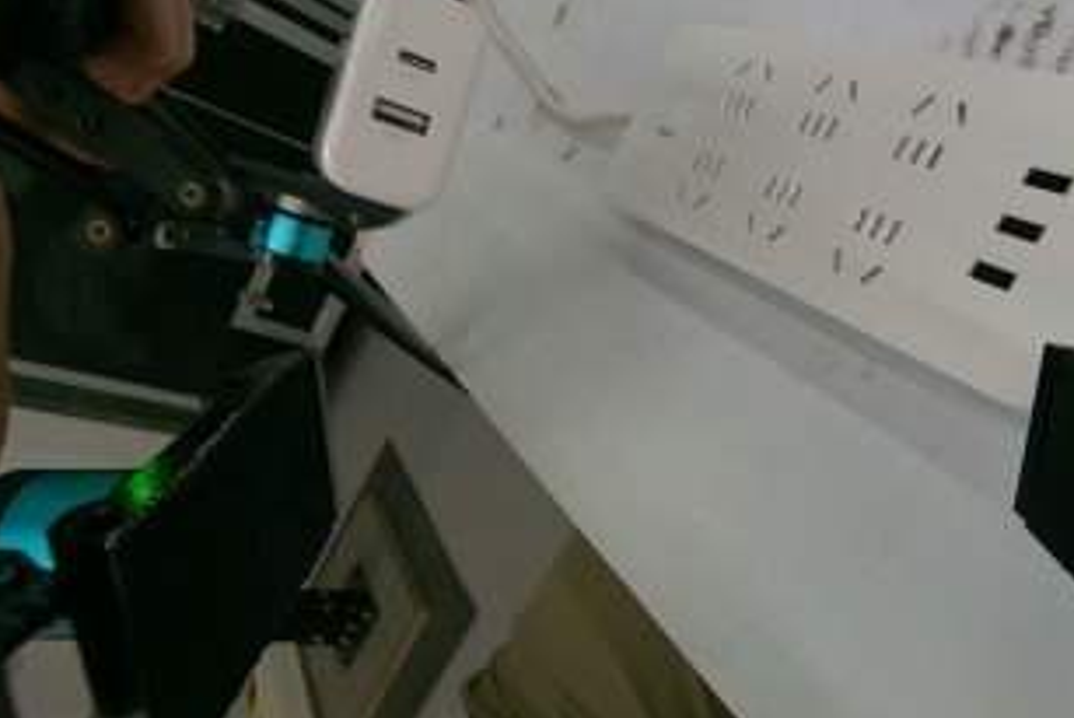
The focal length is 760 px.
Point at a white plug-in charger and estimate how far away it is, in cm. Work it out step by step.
Position in the image: (411, 64)
Opposite edges: (336, 73), (463, 113)
Span in the image = √((463 - 336)² + (113 - 73)²) = 133 px
Actual span ≈ 2.9 cm
Depth = focal length × actual span / span in the image = 760 × 2.9 / 133 = 16.6 cm
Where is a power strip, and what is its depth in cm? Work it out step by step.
Position in the image: (977, 201)
Opposite edges: (851, 323), (981, 63)
Span in the image = √((981 - 851)² + (323 - 63)²) = 291 px
Actual span ≈ 8.5 cm
Depth = focal length × actual span / span in the image = 760 × 8.5 / 291 = 22.2 cm
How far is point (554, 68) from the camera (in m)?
0.465
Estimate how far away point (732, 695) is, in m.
0.257
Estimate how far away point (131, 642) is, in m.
0.061
